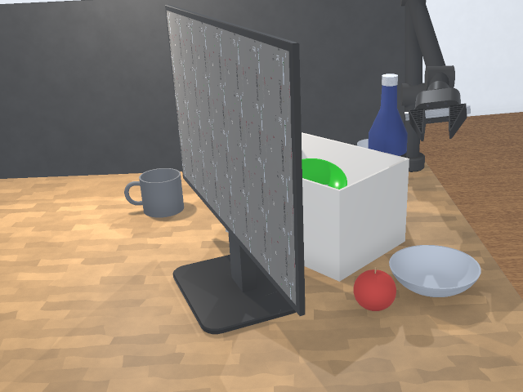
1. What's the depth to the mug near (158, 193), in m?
1.31m
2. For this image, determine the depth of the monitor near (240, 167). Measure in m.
0.87m
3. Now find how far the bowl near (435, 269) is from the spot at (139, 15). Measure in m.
1.05m
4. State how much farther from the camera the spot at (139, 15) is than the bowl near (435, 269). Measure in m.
0.58m
